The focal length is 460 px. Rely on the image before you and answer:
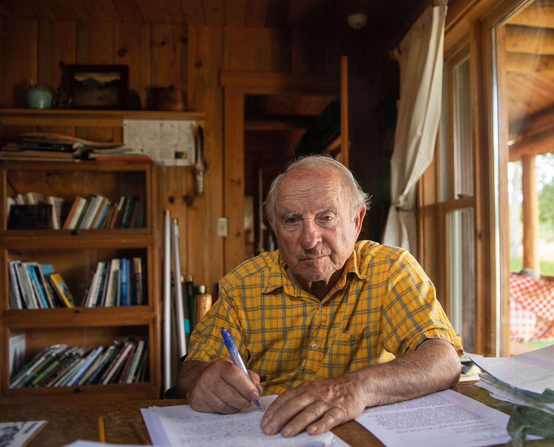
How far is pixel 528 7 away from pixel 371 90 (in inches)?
51.1

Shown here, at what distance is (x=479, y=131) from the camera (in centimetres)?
209

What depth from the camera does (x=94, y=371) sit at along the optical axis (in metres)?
2.52

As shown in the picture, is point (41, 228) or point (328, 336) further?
point (41, 228)

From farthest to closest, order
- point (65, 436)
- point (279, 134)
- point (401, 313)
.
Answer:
point (279, 134) → point (401, 313) → point (65, 436)

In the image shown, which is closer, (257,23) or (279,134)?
(257,23)

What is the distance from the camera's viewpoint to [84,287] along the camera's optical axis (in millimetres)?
2538

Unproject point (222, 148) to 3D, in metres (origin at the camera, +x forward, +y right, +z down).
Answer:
(3.03, -0.35, -0.49)

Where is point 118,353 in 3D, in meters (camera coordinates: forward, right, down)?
(2.56, -0.89, 0.73)

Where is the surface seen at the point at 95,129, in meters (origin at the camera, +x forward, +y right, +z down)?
(2.91, -1.13, -0.59)

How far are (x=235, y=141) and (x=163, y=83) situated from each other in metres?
0.59

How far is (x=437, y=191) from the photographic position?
2.63 metres

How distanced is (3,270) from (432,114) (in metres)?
2.30

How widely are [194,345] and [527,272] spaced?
4.50 ft

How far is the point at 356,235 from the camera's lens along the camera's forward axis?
4.59ft

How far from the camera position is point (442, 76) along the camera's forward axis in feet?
7.96

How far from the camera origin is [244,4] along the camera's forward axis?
2783mm

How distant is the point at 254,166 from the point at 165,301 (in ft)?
13.7

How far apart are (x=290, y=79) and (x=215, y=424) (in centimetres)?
265

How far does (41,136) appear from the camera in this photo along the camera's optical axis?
98.2 inches

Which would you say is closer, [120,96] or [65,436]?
[65,436]

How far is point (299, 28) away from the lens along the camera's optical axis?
121 inches

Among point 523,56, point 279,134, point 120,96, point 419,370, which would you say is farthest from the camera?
point 279,134
